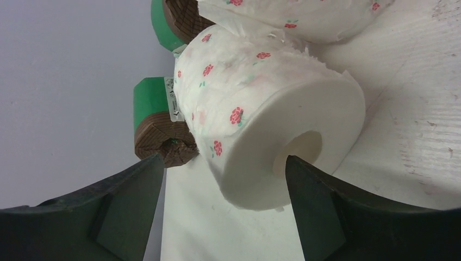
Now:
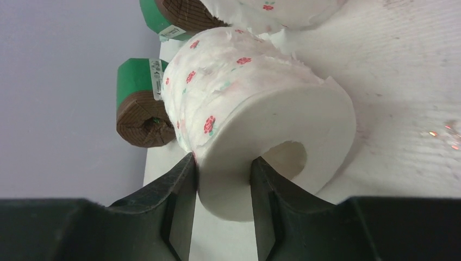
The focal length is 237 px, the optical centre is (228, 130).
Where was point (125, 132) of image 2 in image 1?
[143, 154]
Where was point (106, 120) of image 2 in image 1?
[125, 139]
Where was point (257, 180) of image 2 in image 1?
on the gripper
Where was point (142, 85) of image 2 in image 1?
[158, 106]
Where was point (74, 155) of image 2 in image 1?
[95, 175]
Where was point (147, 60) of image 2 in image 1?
[161, 78]
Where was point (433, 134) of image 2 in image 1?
out of view
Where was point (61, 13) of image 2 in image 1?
[77, 36]
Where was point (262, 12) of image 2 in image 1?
[285, 30]
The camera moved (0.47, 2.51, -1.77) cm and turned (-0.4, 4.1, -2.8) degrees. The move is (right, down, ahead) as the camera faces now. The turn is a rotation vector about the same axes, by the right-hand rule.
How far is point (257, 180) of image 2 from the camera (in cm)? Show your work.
In image 1: it moves with the camera, so can't triangulate
Estimated depth ≈ 10.9 cm
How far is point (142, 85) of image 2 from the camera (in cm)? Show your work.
In image 1: (158, 106)
Lens distortion: small
Corrected for the turn = (158, 106) rotated by (0.4, -4.1, 2.8) degrees = (140, 100)
Shift in y = 100 − 85 = 15 px
Pixels from centre = 100 − 130 = -30 px
Depth = (focal length × move down − pixels from centre × move ahead) ÷ shift = (237 × 2.51 − (-30) × (-1.77)) ÷ 15 = (594.87 − 53.1) ÷ 15 = 541.77 ÷ 15 = 36.1 cm
